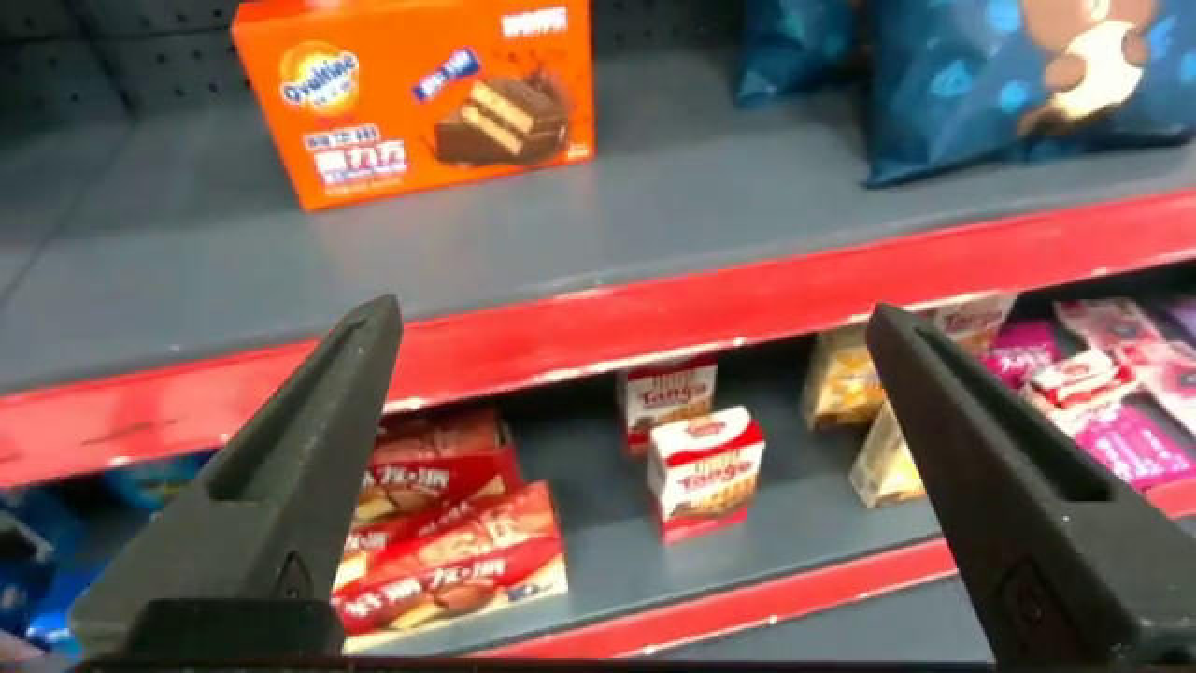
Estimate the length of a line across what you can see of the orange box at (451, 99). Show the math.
True span ≈ 17.6 cm
Opposite edges: (260, 105), (591, 96)
Span in pixels = √((591 - 260)² + (105 - 96)²) = 331 px
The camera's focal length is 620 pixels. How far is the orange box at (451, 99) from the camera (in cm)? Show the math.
Distance from the camera = focal length · true span / span in pixels = 620 · 17.6 / 331 = 33.0 cm
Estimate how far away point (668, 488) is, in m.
0.572
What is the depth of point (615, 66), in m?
0.500
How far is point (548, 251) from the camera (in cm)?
31.6
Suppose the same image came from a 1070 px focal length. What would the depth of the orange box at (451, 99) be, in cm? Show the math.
Distance from the camera = focal length · true span / span in pixels = 1070 · 17.6 / 331 = 56.9 cm
